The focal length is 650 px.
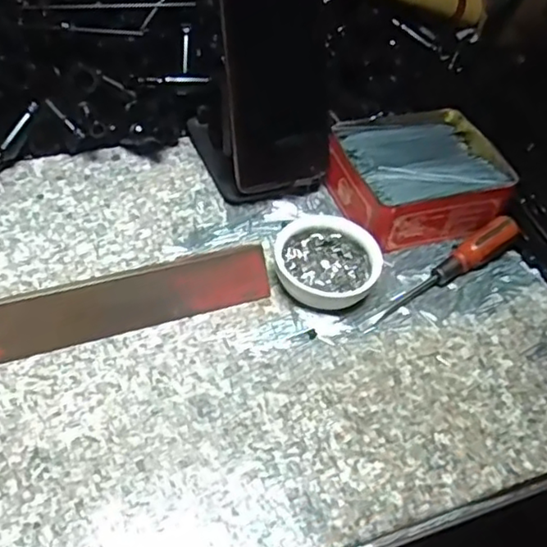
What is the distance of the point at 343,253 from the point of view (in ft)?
1.526

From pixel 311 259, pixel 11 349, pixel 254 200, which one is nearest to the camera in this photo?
pixel 11 349

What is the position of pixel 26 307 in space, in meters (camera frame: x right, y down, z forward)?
(-0.151, 0.021, 0.390)

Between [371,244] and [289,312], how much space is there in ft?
0.251

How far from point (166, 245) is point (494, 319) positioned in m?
0.238

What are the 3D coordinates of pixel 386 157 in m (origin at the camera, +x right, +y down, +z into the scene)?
(0.088, -0.090, 0.506)

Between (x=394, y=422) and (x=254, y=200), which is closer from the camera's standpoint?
(x=394, y=422)

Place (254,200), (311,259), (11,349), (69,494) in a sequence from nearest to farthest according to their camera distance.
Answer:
(69,494) < (11,349) < (311,259) < (254,200)

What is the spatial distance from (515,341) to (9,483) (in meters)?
0.330

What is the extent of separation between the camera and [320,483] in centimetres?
36.2

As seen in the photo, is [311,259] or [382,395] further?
[311,259]

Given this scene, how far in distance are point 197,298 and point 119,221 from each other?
3.81 inches

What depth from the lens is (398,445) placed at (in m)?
0.384

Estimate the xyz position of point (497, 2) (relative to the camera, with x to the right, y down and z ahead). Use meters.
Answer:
(0.243, -0.295, 0.708)

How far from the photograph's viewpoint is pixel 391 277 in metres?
0.474

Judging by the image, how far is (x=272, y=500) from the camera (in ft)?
1.154

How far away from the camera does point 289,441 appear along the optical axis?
14.82 inches

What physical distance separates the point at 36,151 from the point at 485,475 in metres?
0.402

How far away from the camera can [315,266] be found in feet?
1.503

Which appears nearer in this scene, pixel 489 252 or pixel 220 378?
pixel 220 378

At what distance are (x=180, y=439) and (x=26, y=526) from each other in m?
0.090

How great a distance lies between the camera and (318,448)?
1.233 feet

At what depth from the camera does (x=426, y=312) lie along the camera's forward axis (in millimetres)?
456
